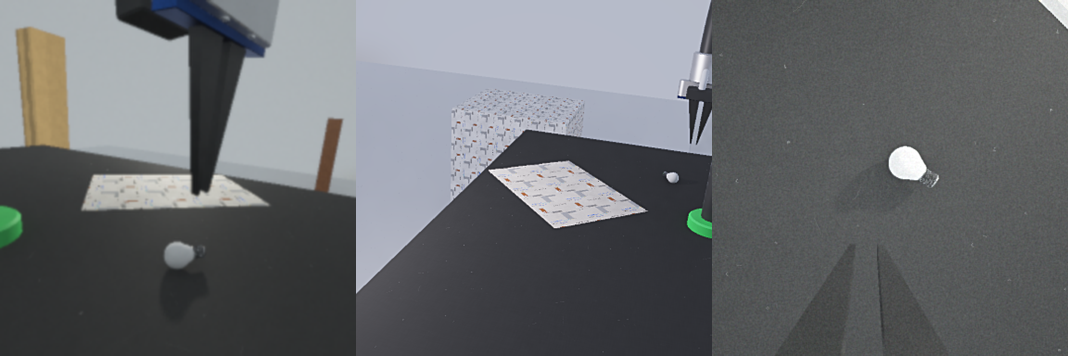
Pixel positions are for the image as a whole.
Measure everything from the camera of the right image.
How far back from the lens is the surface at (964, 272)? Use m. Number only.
0.210
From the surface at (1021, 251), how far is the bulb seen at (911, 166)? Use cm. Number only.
12.3
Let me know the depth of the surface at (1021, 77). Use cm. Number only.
19.5
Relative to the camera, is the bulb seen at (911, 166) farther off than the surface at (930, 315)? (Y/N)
N
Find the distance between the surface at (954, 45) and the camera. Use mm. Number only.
188
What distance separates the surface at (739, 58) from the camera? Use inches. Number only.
6.9
